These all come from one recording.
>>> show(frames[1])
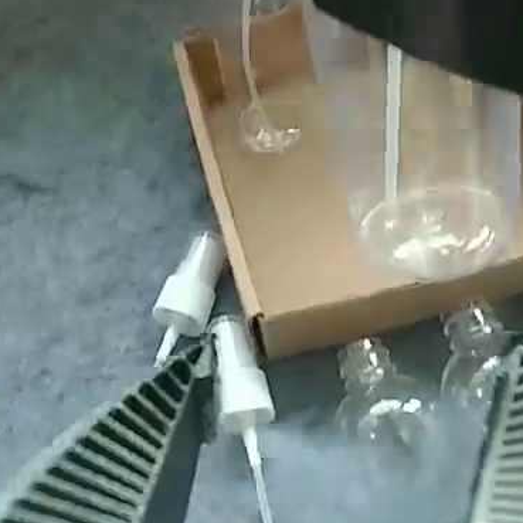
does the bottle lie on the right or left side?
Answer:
right
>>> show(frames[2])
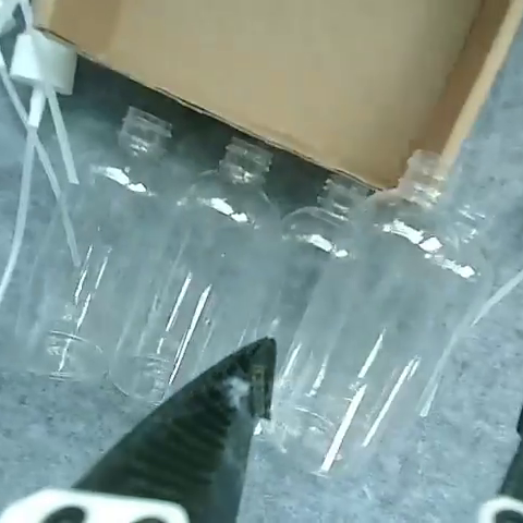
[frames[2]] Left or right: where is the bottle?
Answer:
right
